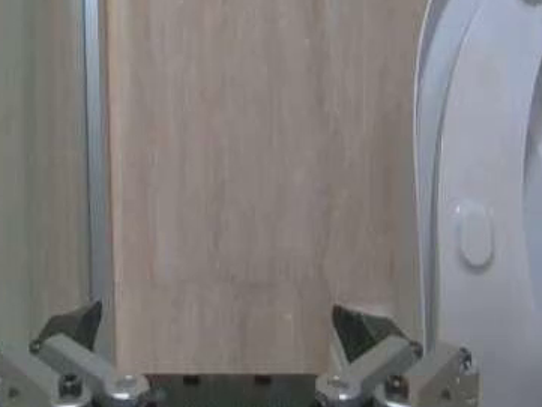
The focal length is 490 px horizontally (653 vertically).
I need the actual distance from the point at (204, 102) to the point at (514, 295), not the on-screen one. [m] Approx. 0.505 meters
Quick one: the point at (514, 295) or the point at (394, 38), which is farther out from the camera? The point at (394, 38)
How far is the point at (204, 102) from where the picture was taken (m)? Approx. 0.808 meters
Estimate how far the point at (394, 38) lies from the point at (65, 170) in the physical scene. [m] Approx. 0.548 meters
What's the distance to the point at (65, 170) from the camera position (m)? Approx. 0.701 meters
